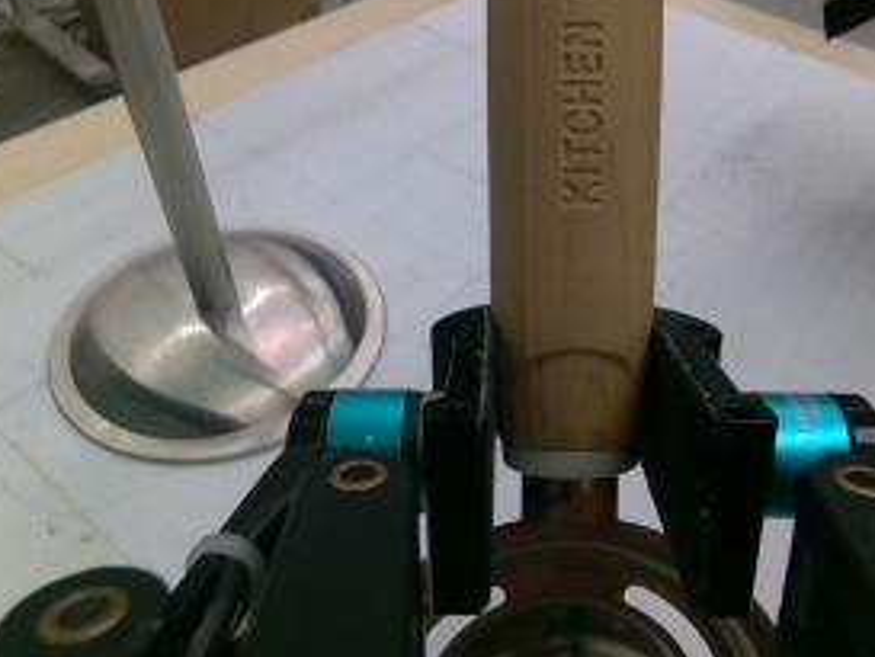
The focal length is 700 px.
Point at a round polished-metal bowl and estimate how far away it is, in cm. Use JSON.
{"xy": [181, 382], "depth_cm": 29.6}
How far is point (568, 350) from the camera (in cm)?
8.2
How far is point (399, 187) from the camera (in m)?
0.41
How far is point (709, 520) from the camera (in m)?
0.07
